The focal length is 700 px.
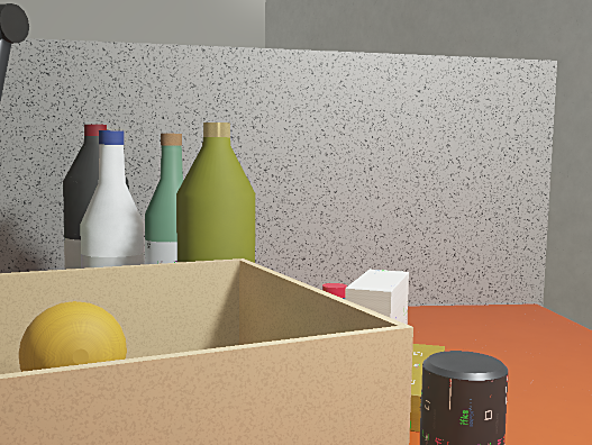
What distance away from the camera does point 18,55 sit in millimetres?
1141

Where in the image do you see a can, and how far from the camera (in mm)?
[462, 437], 520 mm

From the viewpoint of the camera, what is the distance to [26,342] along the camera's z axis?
48.6cm

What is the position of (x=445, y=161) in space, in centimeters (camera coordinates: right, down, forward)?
(26.9, -11.0, 125.3)

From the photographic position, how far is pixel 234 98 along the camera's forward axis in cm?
119.3

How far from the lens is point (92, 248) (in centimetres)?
84.7

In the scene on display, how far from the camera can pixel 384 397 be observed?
45.7 centimetres

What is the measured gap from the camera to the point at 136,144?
3.873 feet

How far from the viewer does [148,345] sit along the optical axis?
687mm

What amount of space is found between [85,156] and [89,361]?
52.9 centimetres

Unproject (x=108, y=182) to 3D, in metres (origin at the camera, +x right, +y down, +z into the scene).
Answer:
(-0.228, -0.048, 0.858)

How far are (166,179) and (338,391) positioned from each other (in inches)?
24.15

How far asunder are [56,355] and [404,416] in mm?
238

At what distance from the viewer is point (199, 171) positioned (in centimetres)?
75.9
